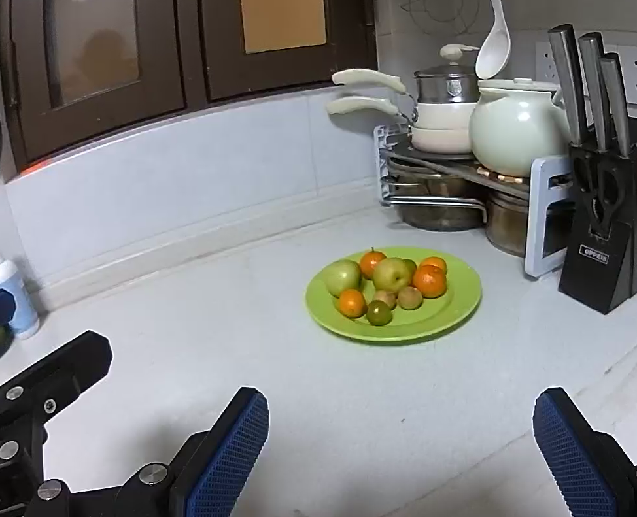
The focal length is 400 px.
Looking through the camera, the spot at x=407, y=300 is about 0.468 m away.
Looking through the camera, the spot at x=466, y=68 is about 0.588 m away.
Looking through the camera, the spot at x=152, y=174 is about 0.657 m away.
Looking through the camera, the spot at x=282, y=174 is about 0.746 m away.
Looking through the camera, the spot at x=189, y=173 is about 0.682 m away.
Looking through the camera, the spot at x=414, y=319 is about 0.451 m away.
